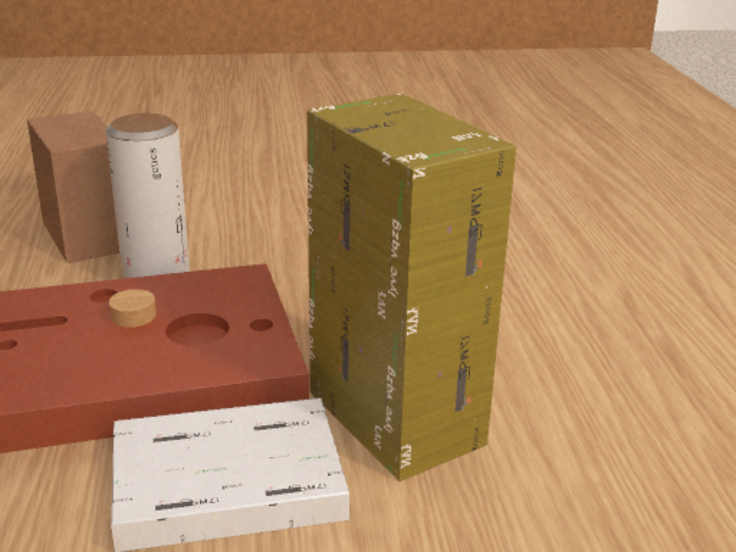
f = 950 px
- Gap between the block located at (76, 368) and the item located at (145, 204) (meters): 0.017 meters
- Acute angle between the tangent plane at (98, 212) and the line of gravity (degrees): 0 degrees
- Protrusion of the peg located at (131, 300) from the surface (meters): 0.013 meters
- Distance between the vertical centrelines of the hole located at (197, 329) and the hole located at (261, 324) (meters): 0.044 meters
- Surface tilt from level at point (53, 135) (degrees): 0 degrees
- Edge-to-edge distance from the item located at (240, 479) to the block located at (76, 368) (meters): 0.011 meters
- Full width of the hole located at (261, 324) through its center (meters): 0.016 meters
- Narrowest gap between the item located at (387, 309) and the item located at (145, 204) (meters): 0.177 meters
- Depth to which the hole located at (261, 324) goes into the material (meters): 0.007 meters
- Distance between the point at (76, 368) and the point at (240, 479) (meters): 0.150 meters
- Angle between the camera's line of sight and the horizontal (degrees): 28 degrees
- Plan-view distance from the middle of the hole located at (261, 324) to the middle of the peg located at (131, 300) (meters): 0.091 meters
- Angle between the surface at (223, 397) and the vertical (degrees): 0 degrees
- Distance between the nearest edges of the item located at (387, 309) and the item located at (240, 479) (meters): 0.010 meters
